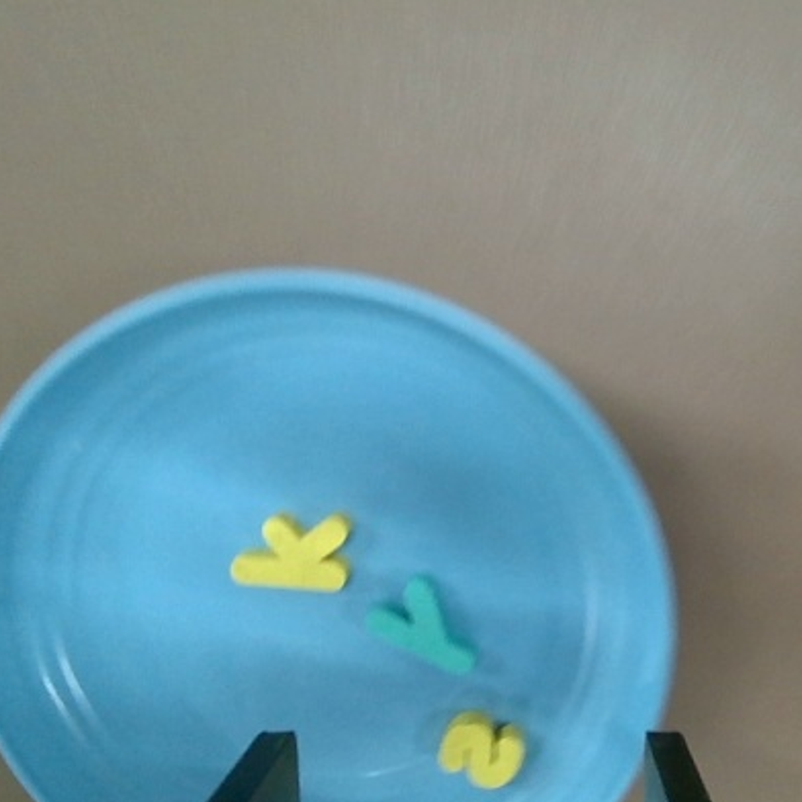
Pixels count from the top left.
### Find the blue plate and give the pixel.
(105,477)

